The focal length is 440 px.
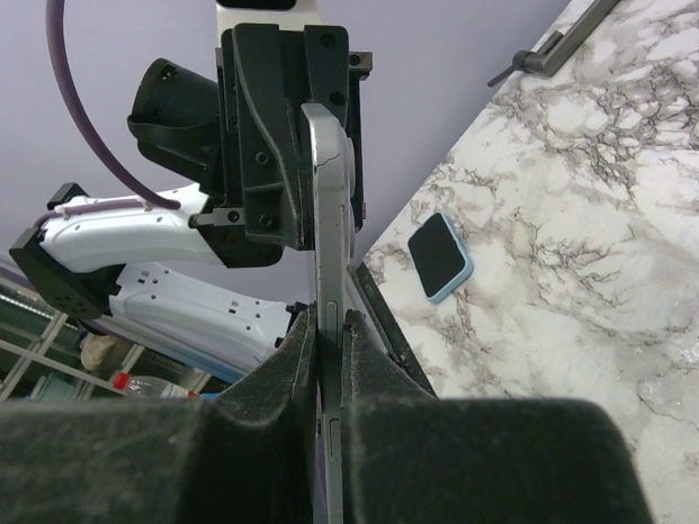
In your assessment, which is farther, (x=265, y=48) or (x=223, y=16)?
(x=223, y=16)

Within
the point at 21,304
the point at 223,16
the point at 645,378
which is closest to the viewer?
the point at 223,16

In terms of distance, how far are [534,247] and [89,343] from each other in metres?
2.544

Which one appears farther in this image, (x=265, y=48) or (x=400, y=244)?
(x=400, y=244)

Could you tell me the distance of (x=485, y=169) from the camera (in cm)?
63.7

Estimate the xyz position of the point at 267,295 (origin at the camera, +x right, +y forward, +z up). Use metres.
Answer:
(-0.157, 0.847, -0.063)

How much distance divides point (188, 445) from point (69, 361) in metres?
2.898

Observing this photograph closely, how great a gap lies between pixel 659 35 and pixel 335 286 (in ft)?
1.921

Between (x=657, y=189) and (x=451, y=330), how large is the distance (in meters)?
0.253

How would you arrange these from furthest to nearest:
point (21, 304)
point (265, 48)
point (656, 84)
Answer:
point (21, 304), point (656, 84), point (265, 48)

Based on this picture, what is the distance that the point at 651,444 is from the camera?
30.2cm

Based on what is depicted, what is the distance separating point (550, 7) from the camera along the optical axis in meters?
0.720

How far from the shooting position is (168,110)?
10.85 inches

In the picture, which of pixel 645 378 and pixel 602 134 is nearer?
pixel 645 378

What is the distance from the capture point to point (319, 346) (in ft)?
0.394

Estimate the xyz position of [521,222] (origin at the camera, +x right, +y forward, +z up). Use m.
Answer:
(0.205, 0.521, 0.048)

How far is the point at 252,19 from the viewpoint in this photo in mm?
224

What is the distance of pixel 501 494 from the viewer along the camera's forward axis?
29 mm

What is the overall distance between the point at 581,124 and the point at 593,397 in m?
0.336

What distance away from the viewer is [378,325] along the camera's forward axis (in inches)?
25.76

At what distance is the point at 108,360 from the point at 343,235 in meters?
2.716

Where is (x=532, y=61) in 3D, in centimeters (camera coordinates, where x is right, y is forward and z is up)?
(26.9, 63.7, 29.4)

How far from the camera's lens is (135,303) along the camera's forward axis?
480mm
